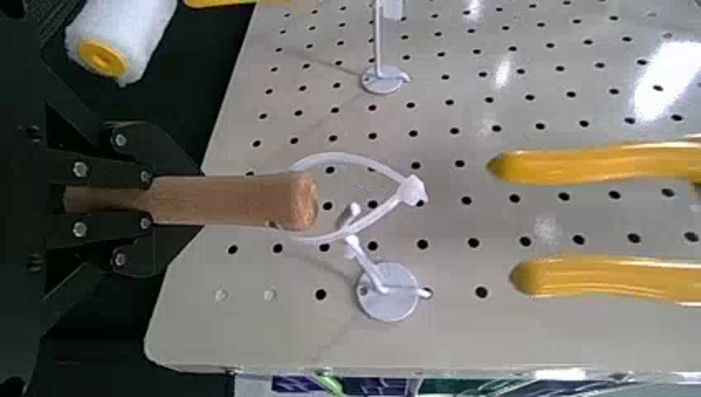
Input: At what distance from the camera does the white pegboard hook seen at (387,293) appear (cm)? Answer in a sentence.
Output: From the viewpoint of this photo, the white pegboard hook seen at (387,293) is 19.2 cm away.
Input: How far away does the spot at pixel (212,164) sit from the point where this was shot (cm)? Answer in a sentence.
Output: From the viewpoint of this photo, the spot at pixel (212,164) is 26.3 cm away.
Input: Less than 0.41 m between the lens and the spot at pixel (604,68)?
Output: yes
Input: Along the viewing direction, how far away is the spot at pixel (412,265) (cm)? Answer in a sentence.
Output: The spot at pixel (412,265) has a depth from the camera of 20.3 cm.
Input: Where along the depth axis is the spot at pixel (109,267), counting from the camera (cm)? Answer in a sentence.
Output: The camera is separated from the spot at pixel (109,267) by 10.1 cm.
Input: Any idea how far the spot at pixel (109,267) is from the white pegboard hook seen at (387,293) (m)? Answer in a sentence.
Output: The segment joining the spot at pixel (109,267) and the white pegboard hook seen at (387,293) has a length of 0.130 m.
